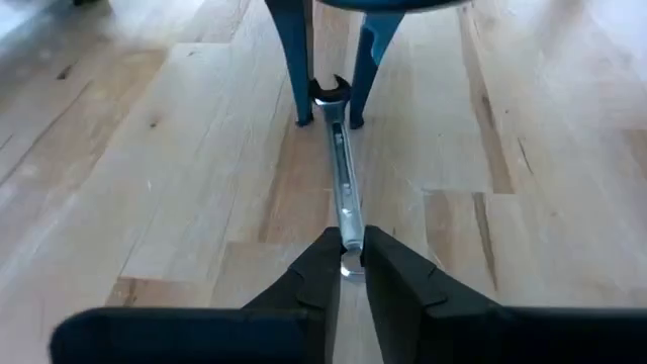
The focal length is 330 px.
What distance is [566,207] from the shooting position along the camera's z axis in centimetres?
14.7

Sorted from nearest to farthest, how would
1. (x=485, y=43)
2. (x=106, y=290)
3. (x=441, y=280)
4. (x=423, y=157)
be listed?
(x=441, y=280), (x=106, y=290), (x=423, y=157), (x=485, y=43)

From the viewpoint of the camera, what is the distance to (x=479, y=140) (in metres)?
0.174

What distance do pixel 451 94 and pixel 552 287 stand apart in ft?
0.389

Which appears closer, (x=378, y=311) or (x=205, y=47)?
(x=378, y=311)

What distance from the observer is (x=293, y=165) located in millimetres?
171

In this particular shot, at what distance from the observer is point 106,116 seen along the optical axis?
0.202 meters

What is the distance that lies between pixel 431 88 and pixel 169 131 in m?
0.159

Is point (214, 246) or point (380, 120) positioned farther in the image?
point (380, 120)

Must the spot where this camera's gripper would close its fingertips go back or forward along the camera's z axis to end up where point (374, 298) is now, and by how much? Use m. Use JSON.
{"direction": "back", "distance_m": 0.020}

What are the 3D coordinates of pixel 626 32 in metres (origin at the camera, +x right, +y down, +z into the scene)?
(0.208, -0.105, 0.224)

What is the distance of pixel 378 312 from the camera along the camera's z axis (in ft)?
0.280

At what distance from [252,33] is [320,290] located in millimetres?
238

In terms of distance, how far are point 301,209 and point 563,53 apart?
0.674 feet

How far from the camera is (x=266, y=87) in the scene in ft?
0.689

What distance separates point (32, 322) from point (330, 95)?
0.552 feet

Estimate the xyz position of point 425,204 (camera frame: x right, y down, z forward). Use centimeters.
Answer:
(4.6, 0.9, 15.3)

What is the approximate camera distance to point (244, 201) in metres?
0.159

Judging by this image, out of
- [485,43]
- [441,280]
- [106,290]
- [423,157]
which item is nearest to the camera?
[441,280]

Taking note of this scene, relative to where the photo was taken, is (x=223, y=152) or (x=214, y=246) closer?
(x=214, y=246)

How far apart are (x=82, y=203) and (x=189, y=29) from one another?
16.4cm

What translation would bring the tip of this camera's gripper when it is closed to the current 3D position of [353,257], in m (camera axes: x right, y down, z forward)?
(0.001, 0.011, 0.024)

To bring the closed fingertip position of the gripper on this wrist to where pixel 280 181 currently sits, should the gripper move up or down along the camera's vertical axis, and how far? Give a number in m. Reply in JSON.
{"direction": "up", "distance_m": 0.021}

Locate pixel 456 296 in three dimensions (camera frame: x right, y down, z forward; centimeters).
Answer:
(2.5, 2.1, 6.2)

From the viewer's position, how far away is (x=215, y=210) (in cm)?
15.7

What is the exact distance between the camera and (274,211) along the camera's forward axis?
0.155m

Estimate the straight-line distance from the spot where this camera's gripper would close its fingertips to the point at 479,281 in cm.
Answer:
5.9
